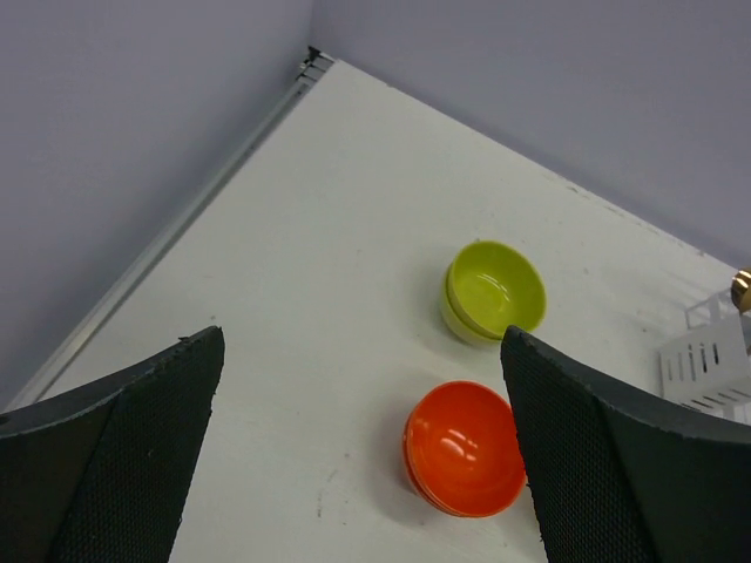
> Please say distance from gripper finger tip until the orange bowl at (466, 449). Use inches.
13.0 inches
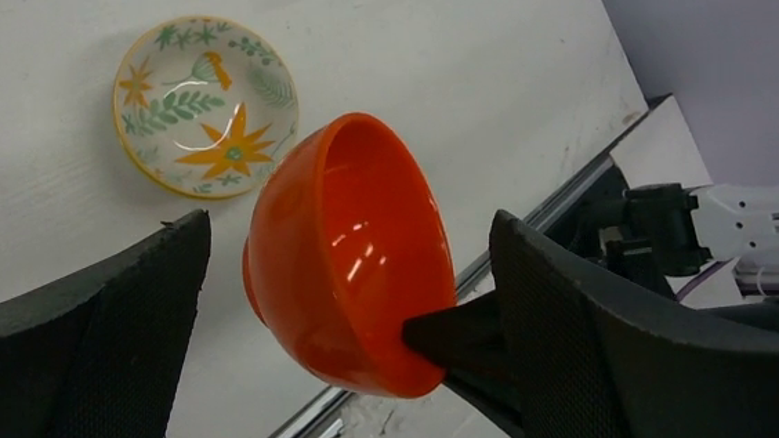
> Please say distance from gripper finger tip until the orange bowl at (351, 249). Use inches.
4.2 inches
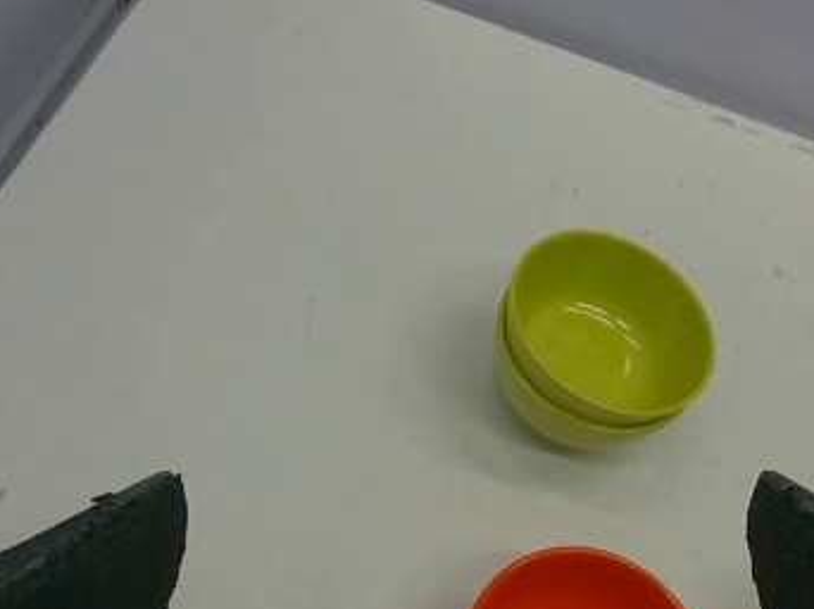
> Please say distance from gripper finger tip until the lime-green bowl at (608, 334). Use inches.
15.1 inches
